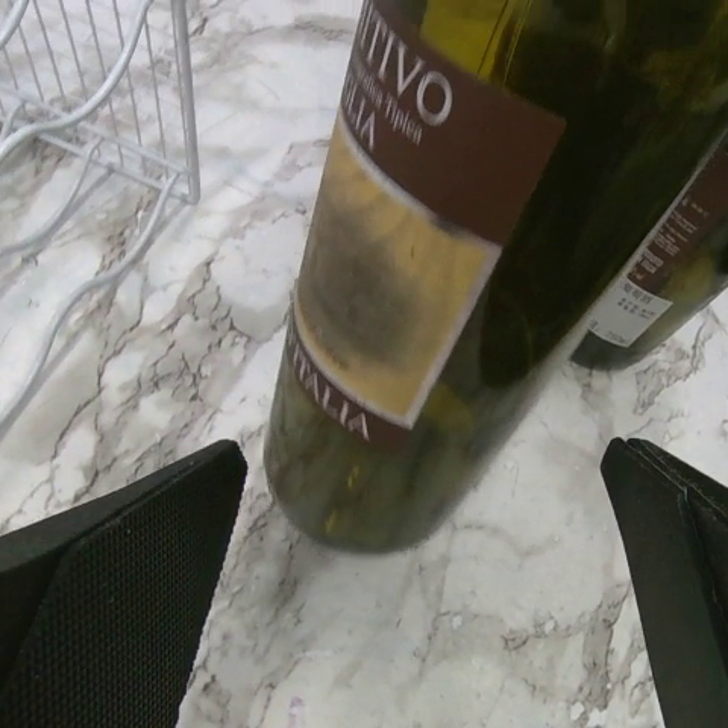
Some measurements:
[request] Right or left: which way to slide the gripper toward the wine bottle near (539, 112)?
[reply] right
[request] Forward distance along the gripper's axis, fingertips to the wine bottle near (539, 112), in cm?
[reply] 1.5
